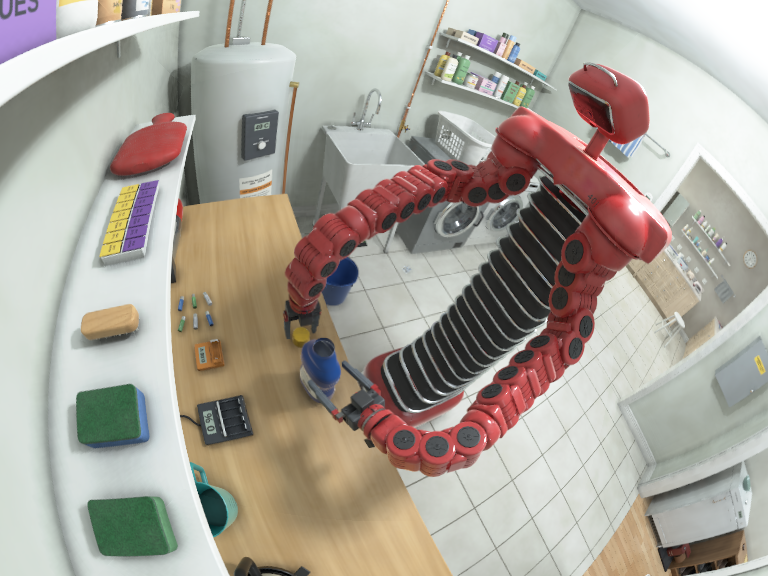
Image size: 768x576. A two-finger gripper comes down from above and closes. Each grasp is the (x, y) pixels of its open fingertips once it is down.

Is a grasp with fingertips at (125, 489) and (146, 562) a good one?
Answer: Yes

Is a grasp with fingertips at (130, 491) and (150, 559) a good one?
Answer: Yes

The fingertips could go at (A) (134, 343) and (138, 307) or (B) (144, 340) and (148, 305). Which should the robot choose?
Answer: A

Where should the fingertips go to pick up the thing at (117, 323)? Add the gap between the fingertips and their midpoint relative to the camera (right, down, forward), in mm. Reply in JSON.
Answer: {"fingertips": [[131, 346], [137, 306]], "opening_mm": 65, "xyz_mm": [-341, 52, 302]}

